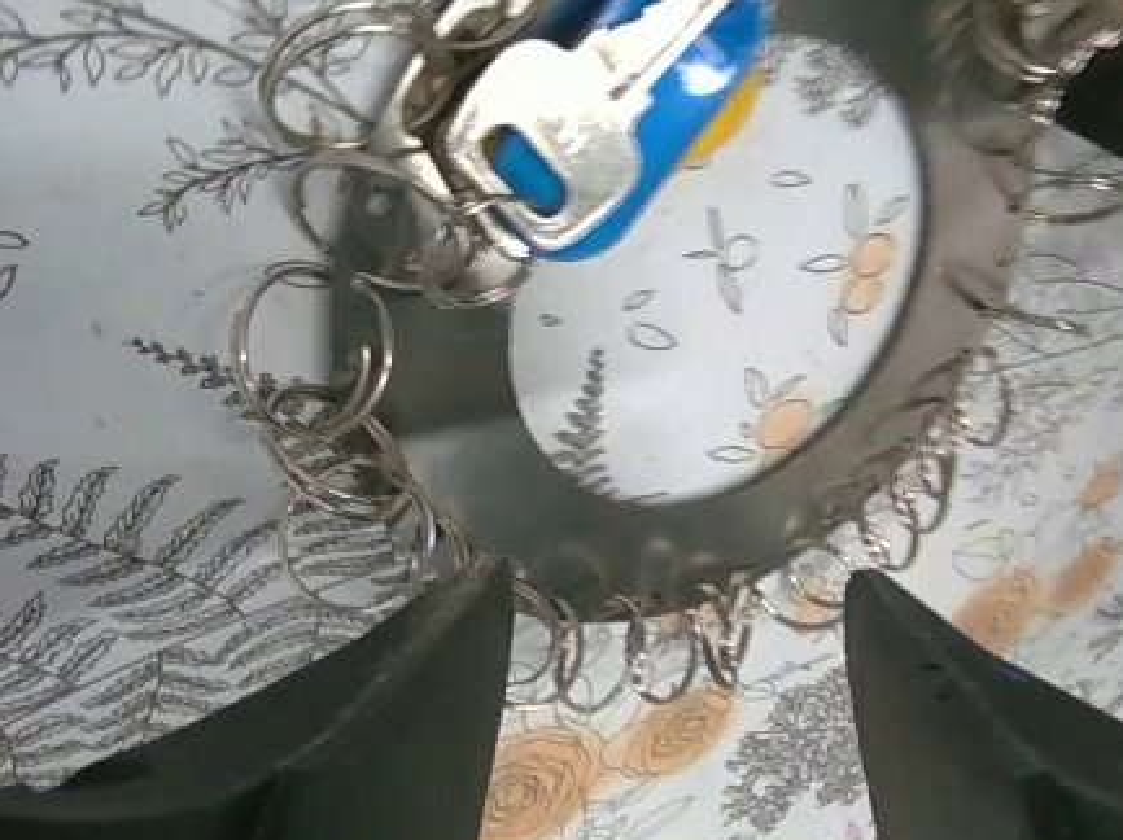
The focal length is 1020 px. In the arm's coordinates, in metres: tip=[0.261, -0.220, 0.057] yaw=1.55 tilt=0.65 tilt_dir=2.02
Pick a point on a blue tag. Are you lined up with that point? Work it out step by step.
Blue tag: pixel (688, 97)
Where the gripper would land if lowered vertically: (548, 462)
Gap right in the picture: about 0.018 m
Gap up in the picture: about 0.061 m
Picture right, in the arm's axes = (cos(yaw), sin(yaw)) = (cos(1.55), sin(1.55)) = (0.021, 1.000)
Picture up, in the arm's axes = (-sin(yaw), cos(yaw)) = (-1.000, 0.021)
Move = gap right * picture right + gap up * picture up = 0.018 * (0.021, 1.000) + 0.061 * (-1.000, 0.021) = (-0.061, 0.019) m
Goal = tip + move = (0.261, -0.220) + (-0.061, 0.019) = (0.200, -0.201) m
Length of the move = sqrt((-0.061)^2 + 0.019^2) = 0.064 m
Lined up (within 0.02 m)? 0.064 >= 0.02, so no
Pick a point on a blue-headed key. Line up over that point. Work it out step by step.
Blue-headed key: pixel (579, 130)
Where the gripper would land if lowered vertically: (548, 462)
Gap right in the picture: about 0.002 m
Gap up in the picture: about 0.060 m
Picture right, in the arm's axes = (cos(yaw), sin(yaw)) = (cos(1.55), sin(1.55)) = (0.021, 1.000)
Picture up, in the arm's axes = (-sin(yaw), cos(yaw)) = (-1.000, 0.021)
Move = gap right * picture right + gap up * picture up = 0.002 * (0.021, 1.000) + 0.060 * (-1.000, 0.021) = (-0.060, 0.003) m
Goal = tip + move = (0.261, -0.220) + (-0.060, 0.003) = (0.201, -0.217) m
Length of the move = sqrt((-0.060)^2 + 0.003^2) = 0.060 m
Lined up already (within 0.02 m)? 0.060 >= 0.02, so no
